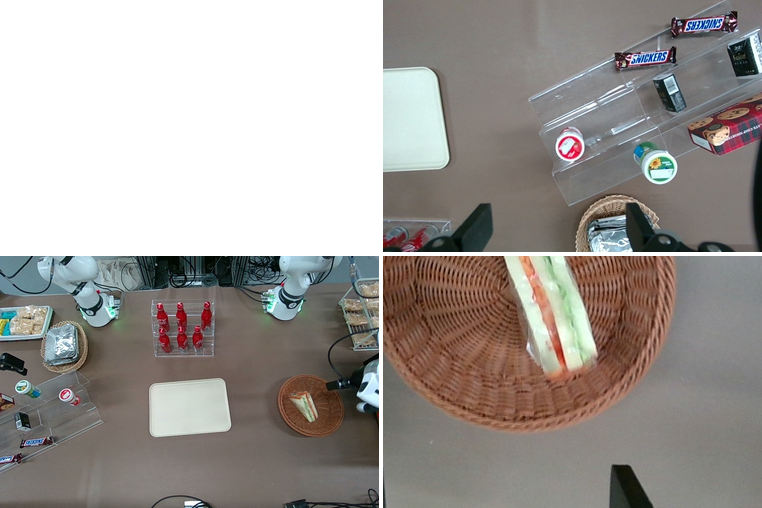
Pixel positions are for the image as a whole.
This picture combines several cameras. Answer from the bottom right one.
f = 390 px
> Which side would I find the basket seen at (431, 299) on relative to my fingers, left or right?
Left.
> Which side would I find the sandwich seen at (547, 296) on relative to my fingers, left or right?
Right.
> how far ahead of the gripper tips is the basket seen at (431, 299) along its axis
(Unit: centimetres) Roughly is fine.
~27 centimetres.
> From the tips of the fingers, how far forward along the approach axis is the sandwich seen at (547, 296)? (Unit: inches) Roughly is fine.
~7 inches.
